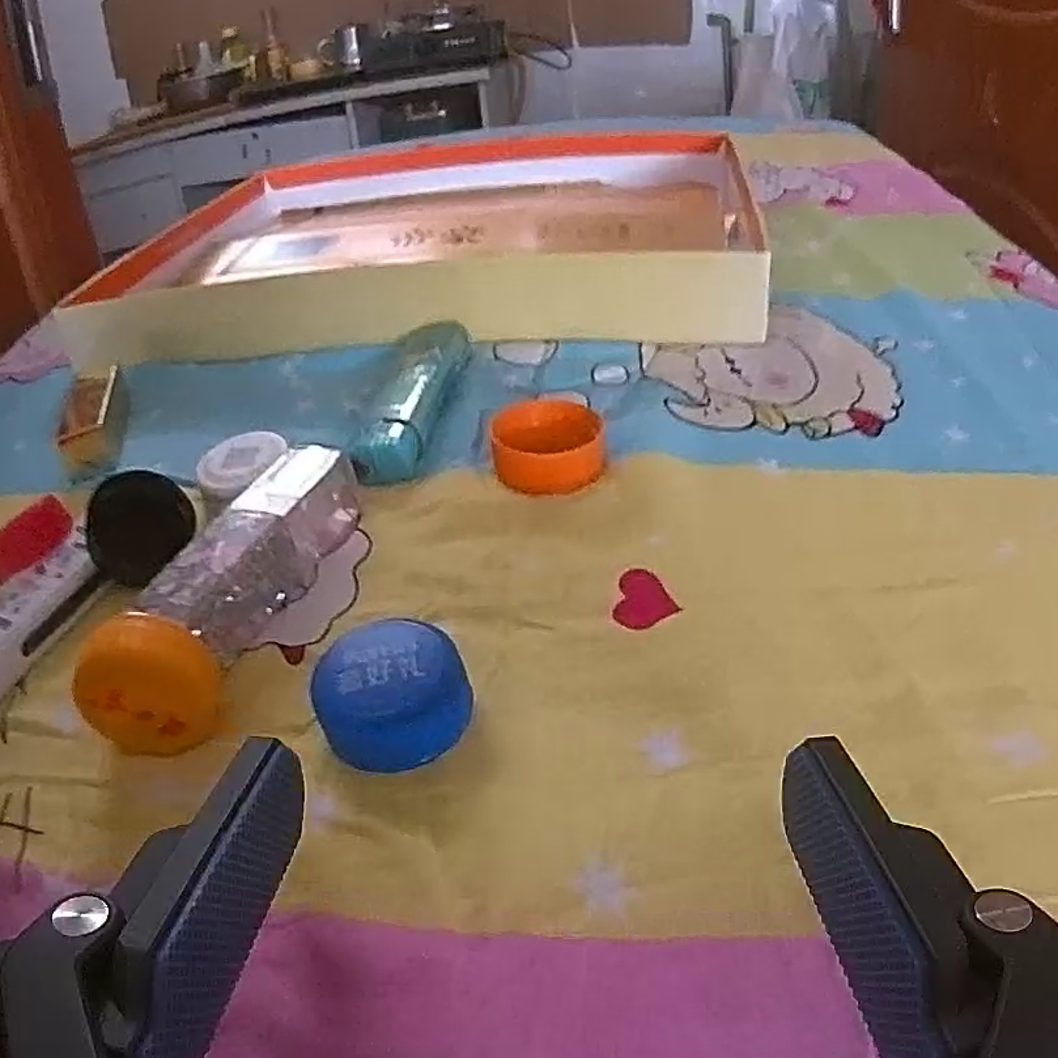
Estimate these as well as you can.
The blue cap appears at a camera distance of 14.0 centimetres.
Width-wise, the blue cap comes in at 2.9 centimetres.
